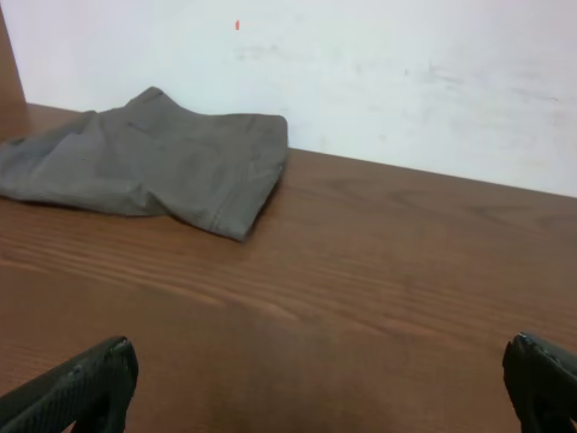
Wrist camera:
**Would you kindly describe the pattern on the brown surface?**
It has a wood-grain pattern of streaks running along it.

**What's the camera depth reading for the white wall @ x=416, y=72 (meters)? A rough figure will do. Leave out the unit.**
0.51

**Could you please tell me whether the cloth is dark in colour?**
Yes, the cloth is dark grey.

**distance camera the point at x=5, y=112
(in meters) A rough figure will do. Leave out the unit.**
0.62

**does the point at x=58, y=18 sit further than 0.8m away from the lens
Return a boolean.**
false

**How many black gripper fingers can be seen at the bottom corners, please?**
Two gripper fingers.

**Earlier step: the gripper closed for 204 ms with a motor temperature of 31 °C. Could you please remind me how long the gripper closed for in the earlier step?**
204 ms

